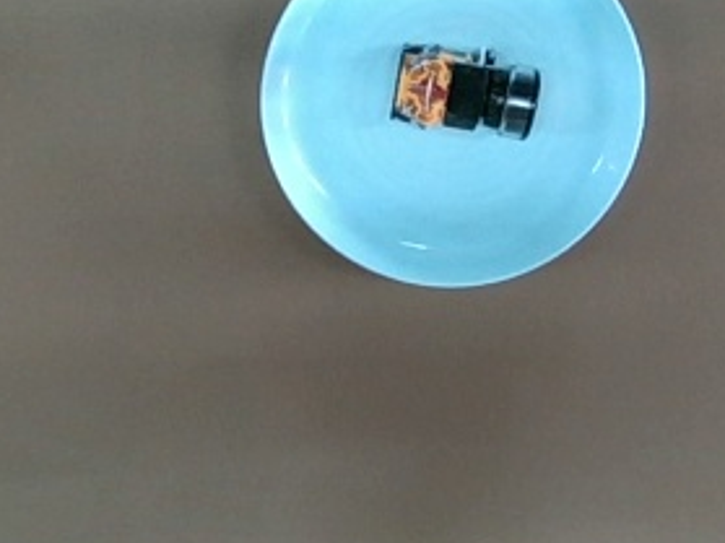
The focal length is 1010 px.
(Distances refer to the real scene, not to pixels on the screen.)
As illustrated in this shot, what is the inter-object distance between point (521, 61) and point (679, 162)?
0.099 m

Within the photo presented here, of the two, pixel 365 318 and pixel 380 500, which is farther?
pixel 380 500

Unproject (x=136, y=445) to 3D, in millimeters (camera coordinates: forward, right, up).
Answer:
(579, -125, -97)

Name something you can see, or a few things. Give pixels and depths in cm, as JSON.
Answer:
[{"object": "switch", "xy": [461, 94], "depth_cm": 46.7}]

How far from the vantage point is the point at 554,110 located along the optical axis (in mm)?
494

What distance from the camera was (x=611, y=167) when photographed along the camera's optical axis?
49.5 cm

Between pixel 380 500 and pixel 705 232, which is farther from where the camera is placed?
pixel 380 500

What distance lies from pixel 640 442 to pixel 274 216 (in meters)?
0.245

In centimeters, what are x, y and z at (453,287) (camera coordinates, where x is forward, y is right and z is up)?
(51.4, 4.7, -0.8)

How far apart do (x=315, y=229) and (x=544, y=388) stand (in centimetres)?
16.0

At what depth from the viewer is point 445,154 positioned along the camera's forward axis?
506 mm

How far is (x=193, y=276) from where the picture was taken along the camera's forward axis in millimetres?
538

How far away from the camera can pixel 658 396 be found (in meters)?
0.556

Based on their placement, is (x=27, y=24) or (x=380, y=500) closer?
(x=27, y=24)

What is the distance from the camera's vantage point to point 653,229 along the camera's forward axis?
0.519 metres

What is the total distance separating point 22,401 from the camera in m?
0.569

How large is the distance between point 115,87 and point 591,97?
0.764 ft

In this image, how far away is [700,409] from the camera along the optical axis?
0.559 metres
